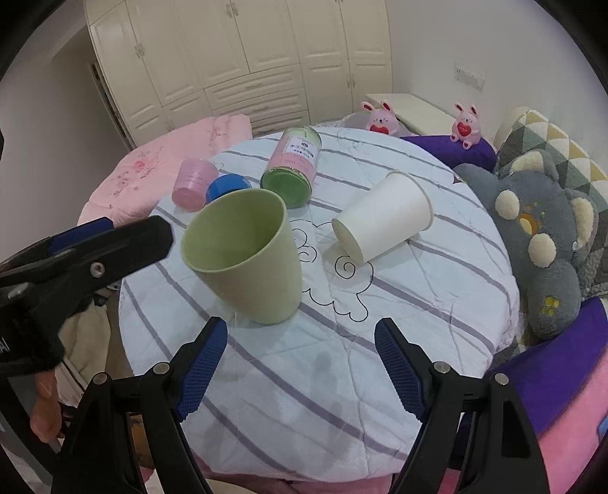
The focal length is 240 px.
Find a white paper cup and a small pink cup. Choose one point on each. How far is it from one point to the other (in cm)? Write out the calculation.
White paper cup: at (384, 220), depth ≈ 19.8 cm
Small pink cup: at (190, 182), depth ≈ 30.7 cm
Difference across the image ≈ 24.9 cm
Depth difference = 30.7 - 19.8 = 10.9 cm
Total distance = √(difference across the image² + depth difference²) = √(24.9² + 10.9²) = 27.2 cm
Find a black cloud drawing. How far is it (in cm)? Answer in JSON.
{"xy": [334, 281], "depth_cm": 22.5}
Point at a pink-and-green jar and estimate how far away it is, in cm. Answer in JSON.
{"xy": [295, 167], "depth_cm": 25.8}
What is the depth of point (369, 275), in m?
0.221
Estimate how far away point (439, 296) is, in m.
0.192
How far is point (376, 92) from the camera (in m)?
1.574
